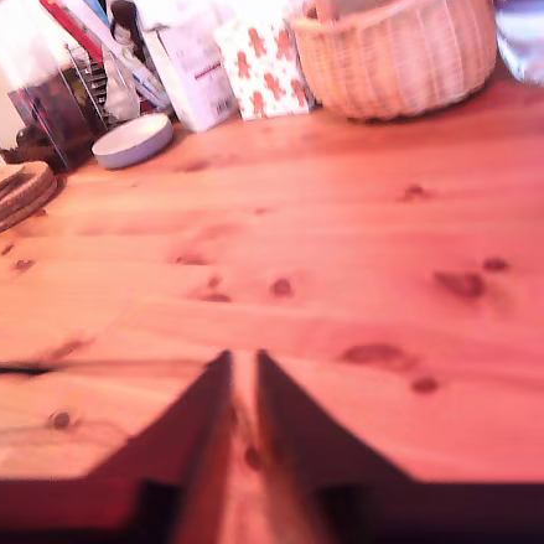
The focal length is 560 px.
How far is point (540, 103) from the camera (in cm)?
53.6
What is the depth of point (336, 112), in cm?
66.1
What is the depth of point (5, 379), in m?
0.468
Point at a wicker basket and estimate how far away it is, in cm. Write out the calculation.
Pixel: (409, 48)
Edges: (295, 34), (495, 34)
Span in pixels = 495 − 295 = 200 px
Real span ≈ 20.4 cm
Distance from the camera = focal length × real span ÷ span in pixels = 560 × 20.4 ÷ 200 = 57.1 cm
